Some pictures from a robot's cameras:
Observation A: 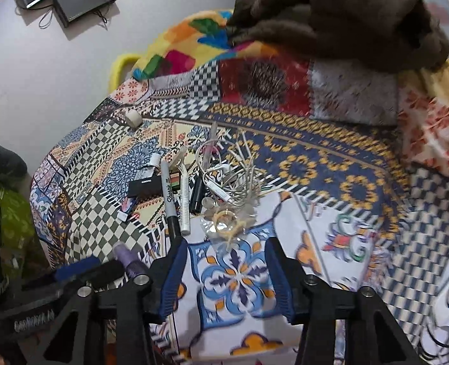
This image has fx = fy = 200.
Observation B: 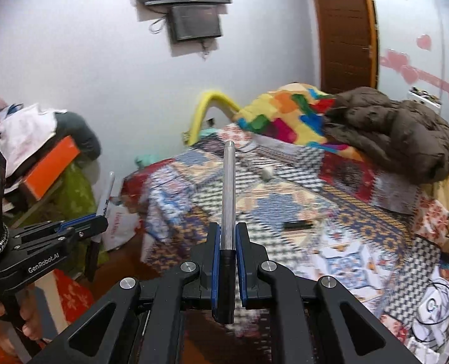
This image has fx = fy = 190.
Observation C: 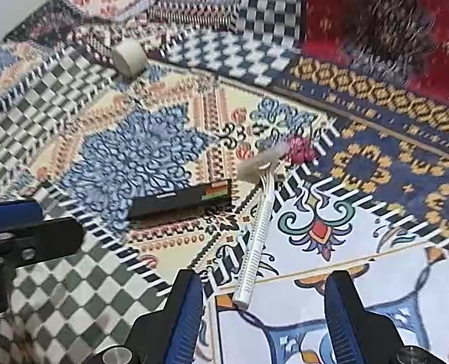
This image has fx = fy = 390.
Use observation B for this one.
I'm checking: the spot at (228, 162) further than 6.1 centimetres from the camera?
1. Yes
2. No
1
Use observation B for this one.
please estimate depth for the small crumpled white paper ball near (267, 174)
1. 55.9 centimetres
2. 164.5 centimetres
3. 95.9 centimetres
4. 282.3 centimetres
1
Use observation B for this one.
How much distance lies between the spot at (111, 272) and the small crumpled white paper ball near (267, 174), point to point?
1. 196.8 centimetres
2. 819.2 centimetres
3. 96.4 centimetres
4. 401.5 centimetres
3
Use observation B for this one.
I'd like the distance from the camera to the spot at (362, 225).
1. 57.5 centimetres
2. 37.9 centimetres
2
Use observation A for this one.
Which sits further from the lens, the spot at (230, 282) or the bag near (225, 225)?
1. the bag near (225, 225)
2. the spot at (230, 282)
1
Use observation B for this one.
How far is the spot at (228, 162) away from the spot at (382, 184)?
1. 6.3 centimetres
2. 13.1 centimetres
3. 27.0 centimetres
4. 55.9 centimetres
4
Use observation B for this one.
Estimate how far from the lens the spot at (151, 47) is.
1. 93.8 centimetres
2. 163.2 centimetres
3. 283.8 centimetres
1
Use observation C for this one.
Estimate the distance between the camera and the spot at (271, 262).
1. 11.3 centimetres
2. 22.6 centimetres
2
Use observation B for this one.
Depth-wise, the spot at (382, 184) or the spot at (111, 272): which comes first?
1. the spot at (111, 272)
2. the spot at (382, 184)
2
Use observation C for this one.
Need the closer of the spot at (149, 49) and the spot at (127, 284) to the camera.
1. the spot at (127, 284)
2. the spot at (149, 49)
1
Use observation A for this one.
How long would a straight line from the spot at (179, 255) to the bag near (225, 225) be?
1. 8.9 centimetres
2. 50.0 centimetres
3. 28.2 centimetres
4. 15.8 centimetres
1
